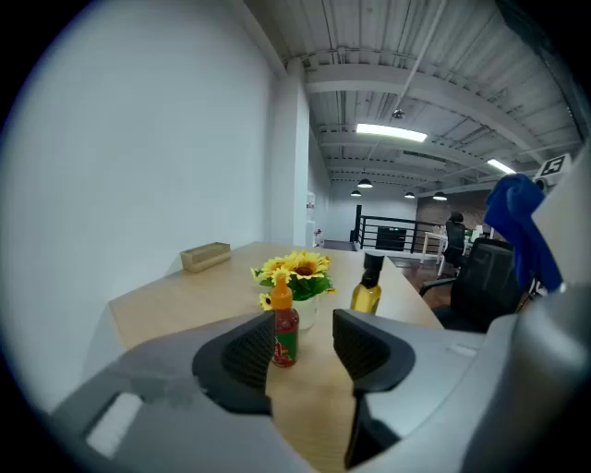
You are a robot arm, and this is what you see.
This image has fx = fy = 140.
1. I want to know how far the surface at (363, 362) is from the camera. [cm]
6.3 cm
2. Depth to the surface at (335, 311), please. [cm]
9.8 cm
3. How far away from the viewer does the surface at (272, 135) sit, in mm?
1183 mm
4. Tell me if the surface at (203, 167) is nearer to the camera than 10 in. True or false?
false
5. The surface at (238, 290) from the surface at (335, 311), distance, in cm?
40.8 cm
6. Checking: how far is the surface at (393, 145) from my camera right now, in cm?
251.7 cm
